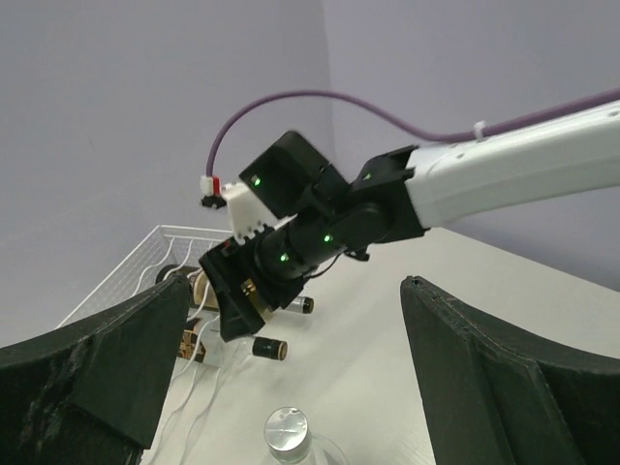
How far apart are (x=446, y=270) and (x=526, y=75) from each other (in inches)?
14.25

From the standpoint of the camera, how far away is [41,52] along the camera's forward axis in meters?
0.496

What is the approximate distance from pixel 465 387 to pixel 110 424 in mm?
86

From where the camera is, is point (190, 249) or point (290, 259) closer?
point (290, 259)

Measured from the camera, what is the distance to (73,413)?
7.7 cm

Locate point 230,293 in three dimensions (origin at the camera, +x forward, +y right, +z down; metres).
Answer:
(0.399, -0.087, 0.059)

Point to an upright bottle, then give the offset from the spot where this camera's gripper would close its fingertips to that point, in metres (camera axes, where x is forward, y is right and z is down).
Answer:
(288, 430), offset (0.127, -0.011, 0.123)

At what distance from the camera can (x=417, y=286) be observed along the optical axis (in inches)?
5.19

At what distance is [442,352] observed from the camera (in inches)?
4.17

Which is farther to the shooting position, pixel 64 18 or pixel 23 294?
pixel 23 294

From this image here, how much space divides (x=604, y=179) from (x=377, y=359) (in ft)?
1.398

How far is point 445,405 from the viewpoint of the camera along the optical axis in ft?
0.342

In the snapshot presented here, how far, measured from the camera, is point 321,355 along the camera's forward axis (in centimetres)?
61.0

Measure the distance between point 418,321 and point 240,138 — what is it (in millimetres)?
708

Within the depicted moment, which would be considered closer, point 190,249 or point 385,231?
point 385,231

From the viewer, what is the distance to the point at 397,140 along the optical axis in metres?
0.852

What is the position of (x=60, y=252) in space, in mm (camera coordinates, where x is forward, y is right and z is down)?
(600, -402, 24)

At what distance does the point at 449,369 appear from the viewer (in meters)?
0.100
